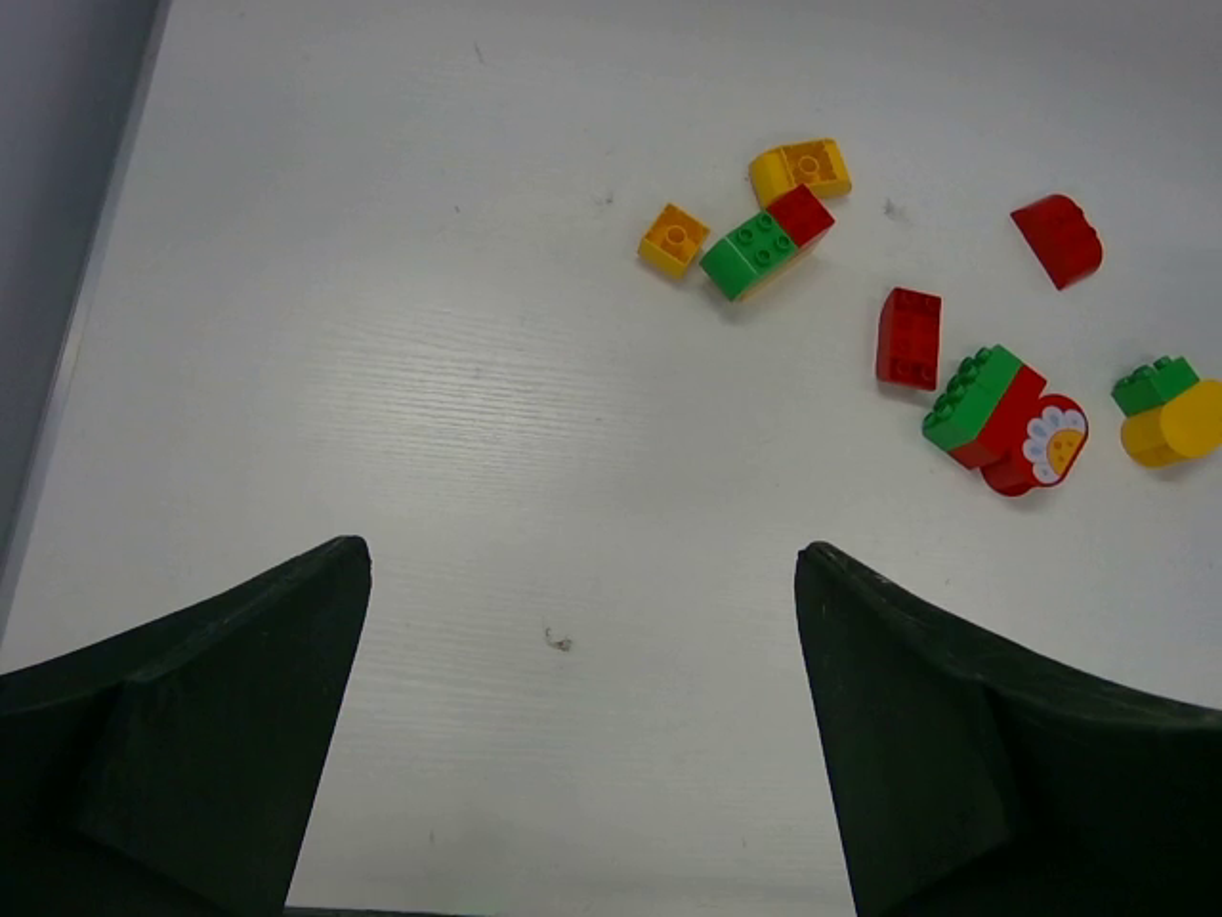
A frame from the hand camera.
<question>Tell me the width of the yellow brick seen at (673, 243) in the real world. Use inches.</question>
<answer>1.3 inches</answer>
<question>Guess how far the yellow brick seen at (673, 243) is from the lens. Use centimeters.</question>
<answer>44.6 centimeters</answer>
